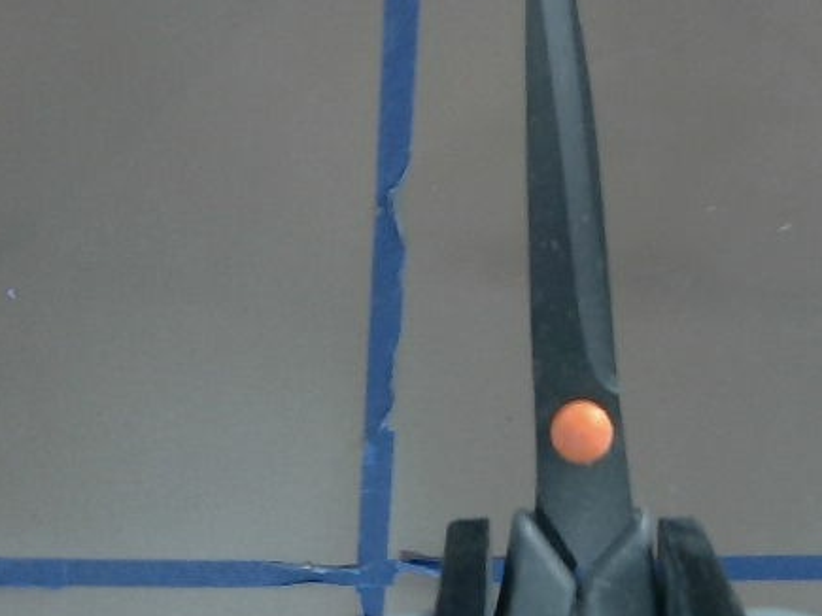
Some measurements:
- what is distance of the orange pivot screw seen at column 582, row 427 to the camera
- 0.143 m
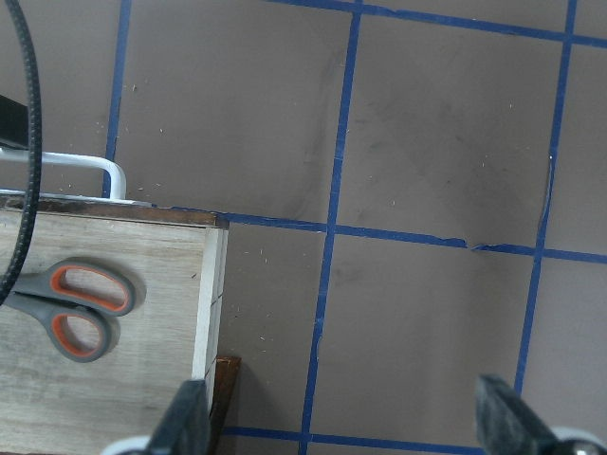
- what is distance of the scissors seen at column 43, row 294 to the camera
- 0.350 m
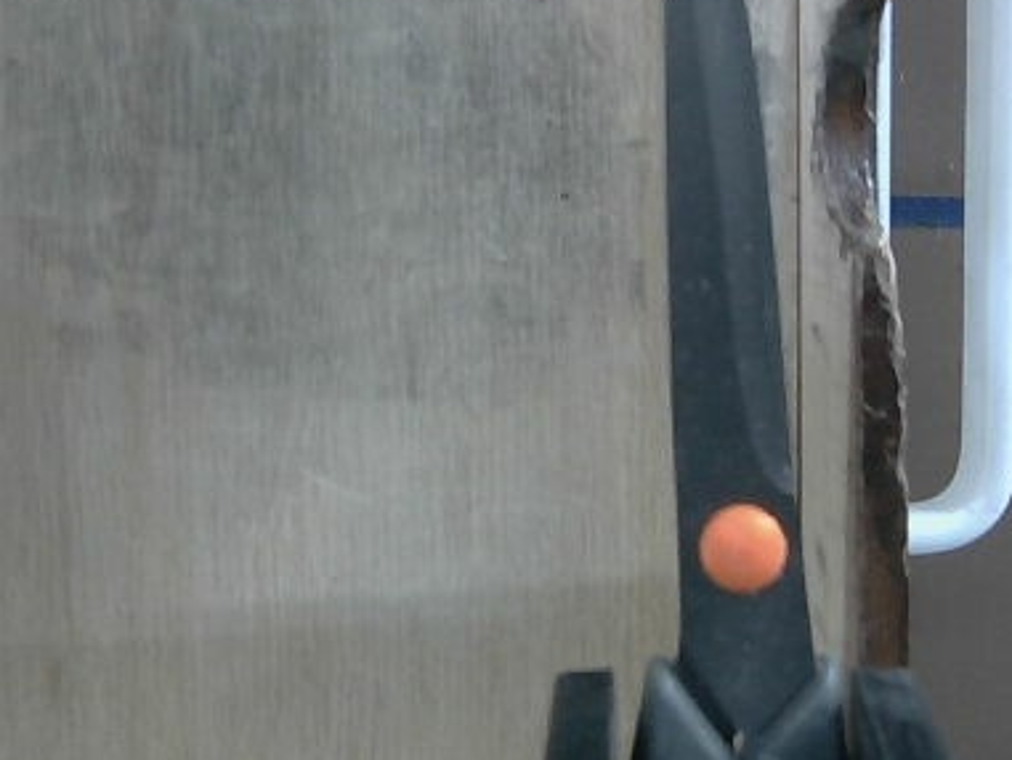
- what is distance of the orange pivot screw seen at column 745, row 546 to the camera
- 0.143 m
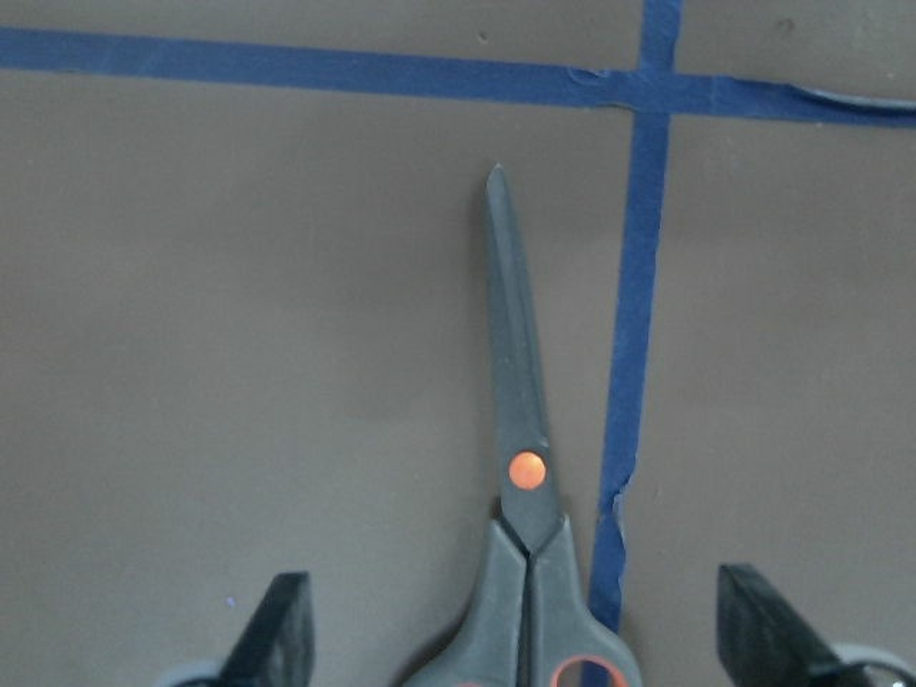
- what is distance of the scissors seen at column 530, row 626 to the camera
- 0.190 m
